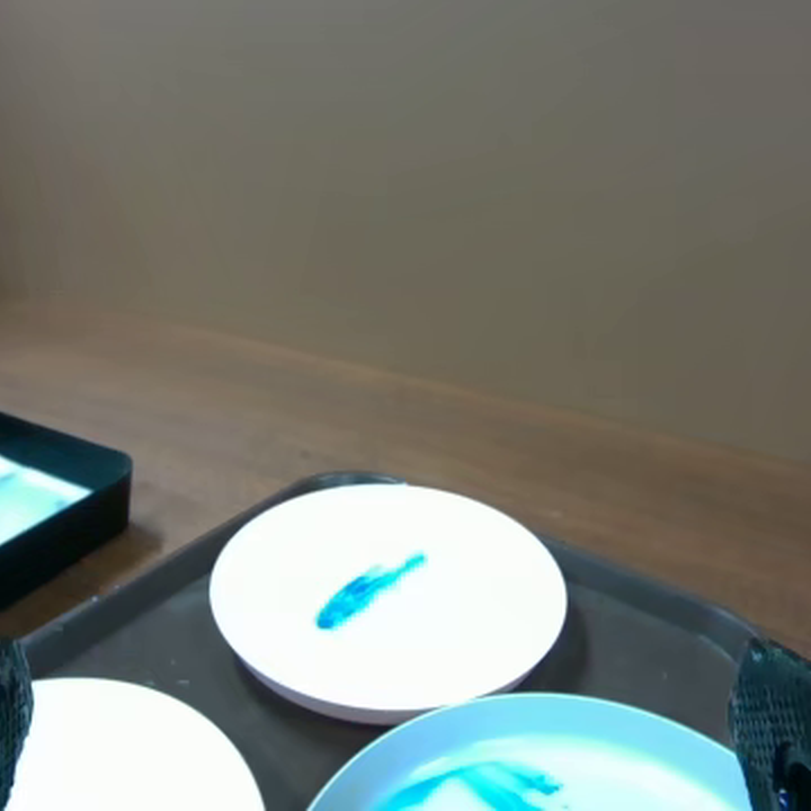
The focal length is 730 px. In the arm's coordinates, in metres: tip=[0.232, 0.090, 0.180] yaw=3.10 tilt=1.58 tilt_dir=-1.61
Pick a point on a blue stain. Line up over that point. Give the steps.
Blue stain: at (359, 593)
Spot straight below the gripper: below the image
Offset right in the image: about -0.007 m
Offset up in the image: about 0.253 m
Image right, in the arm's axes = (cos(yaw), sin(yaw)) = (cos(3.10), sin(3.10)) = (-0.999, 0.042)
Image up, in the arm's axes = (-sin(yaw), cos(yaw)) = (-0.042, -0.999)
Move = offset right * image right + offset up * image up = -0.007 * (-0.999, 0.042) + 0.253 * (-0.042, -0.999) = (-0.004, -0.253) m
Target = tip + move = (0.232, 0.090) + (-0.004, -0.253) = (0.228, -0.163) m
Length of the move = sqrt((-0.004)^2 + (-0.253)^2) = 0.253 m
Lined up before the move (within 0.02 m)? 0.253 >= 0.02, so no
